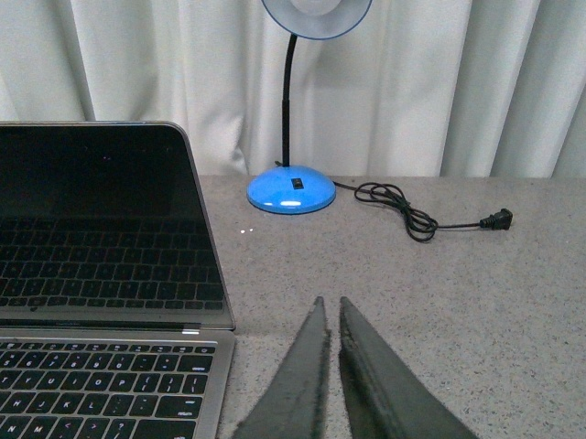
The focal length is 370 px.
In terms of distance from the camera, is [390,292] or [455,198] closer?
[390,292]

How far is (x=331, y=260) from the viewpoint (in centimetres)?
44.5

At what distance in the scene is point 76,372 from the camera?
302 mm

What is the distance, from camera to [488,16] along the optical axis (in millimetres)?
541

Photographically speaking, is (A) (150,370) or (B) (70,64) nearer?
(A) (150,370)

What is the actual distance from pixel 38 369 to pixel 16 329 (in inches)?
2.70

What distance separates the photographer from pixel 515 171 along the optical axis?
2.189ft

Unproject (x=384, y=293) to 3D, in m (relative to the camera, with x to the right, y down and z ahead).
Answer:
(0.098, 0.075, 0.394)

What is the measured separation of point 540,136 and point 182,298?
644 mm

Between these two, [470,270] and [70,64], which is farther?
[70,64]

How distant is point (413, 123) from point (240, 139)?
0.30 meters

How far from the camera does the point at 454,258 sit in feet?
1.47

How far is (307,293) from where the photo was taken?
395mm

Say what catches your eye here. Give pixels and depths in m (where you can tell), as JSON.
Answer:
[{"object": "loose black cord", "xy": [417, 215]}, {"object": "laptop", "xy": [102, 275], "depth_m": 0.287}, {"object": "blue-based desk lamp", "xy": [291, 187], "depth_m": 0.561}]

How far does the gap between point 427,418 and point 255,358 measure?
11.09 inches

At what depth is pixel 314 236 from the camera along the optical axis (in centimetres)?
49.0

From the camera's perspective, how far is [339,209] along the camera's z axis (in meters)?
0.55

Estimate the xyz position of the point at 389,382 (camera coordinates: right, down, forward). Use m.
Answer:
(0.018, 0.030, 0.068)
